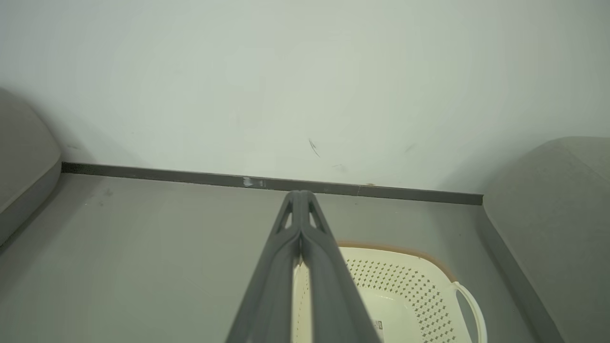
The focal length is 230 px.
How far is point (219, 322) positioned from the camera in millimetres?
482

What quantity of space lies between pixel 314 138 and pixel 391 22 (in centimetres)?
31.8

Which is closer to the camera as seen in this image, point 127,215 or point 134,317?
point 134,317

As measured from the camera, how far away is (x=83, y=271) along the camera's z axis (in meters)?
0.535

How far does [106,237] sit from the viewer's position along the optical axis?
1.993 feet

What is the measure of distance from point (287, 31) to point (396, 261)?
1.740 ft

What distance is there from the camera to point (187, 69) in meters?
0.533

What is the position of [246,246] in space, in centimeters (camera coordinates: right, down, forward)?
(-16.2, 17.2, 62.5)

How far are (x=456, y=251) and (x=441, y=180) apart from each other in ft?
0.730

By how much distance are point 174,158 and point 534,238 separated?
0.957 meters

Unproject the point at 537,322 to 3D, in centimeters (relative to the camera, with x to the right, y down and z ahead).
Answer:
(48.8, 29.5, 45.5)

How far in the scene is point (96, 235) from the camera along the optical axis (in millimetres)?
608

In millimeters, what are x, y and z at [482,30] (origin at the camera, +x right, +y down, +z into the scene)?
(357, -310, 448)

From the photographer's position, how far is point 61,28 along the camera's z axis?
473mm

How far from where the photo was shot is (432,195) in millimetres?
788

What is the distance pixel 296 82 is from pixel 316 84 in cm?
4.7

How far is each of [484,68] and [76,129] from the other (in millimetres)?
1112

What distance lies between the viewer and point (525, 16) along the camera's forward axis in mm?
423

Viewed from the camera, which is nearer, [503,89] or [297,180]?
[503,89]

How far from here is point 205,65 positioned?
52.5cm

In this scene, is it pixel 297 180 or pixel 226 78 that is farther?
pixel 297 180
